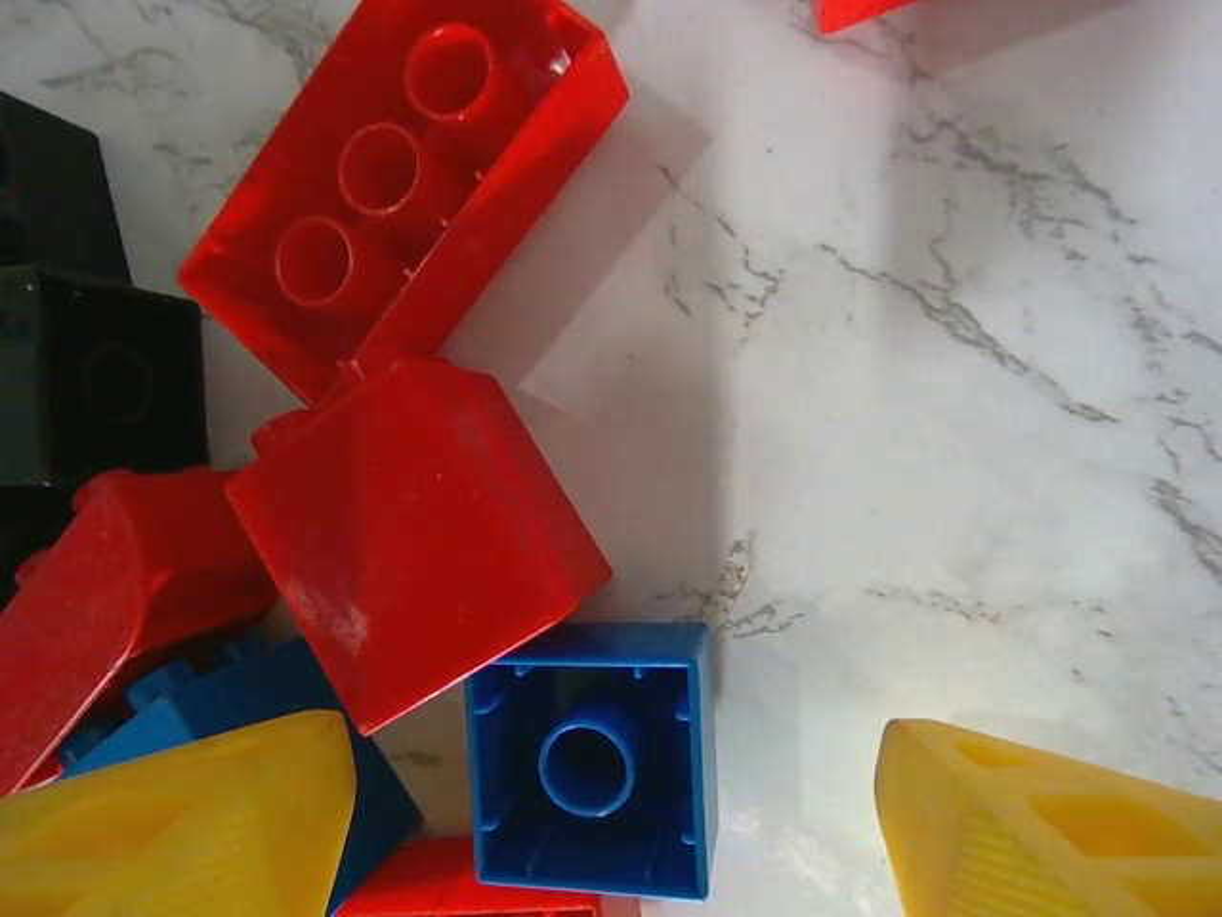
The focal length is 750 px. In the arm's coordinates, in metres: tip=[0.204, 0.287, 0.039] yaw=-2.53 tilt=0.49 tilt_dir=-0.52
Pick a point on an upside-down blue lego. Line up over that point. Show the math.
Upside-down blue lego: at (594, 753)
Where the gripper would land: (628, 734)
Error right in the picture ≈ -0.007 m
Error up in the picture ≈ -0.006 m
Picture right, in the arm's axes = (cos(yaw), sin(yaw)) = (cos(-2.53), sin(-2.53)) = (-0.819, -0.574)
Picture up, in the arm's axes = (-sin(yaw), cos(yaw)) = (0.574, -0.819)
Move = error right · picture right + error up · picture up = -0.007 · (-0.819, -0.574) + (-0.006) · (0.574, -0.819) = (0.002, 0.009) m
New position = tip + move = (0.204, 0.287) + (0.002, 0.009) = (0.206, 0.296) m
Distance to move = √(0.002² + 0.009²) = 0.009 m
Lined up before moving (within 0.02 m)? 0.009 < 0.02, so yes
